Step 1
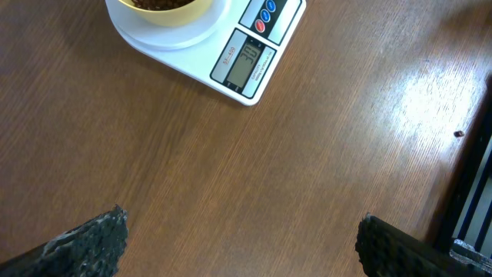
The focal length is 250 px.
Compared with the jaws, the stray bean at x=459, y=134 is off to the right.
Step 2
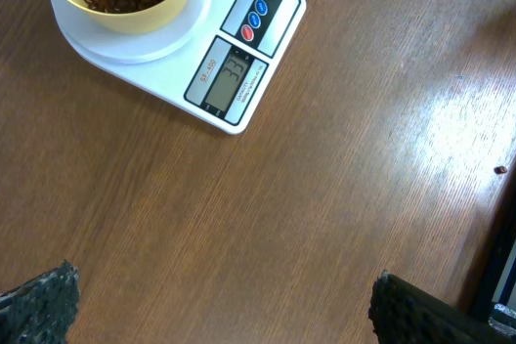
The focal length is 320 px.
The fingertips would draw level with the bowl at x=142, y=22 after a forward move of 199 mm.
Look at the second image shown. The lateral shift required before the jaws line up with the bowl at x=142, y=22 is 67 mm left.
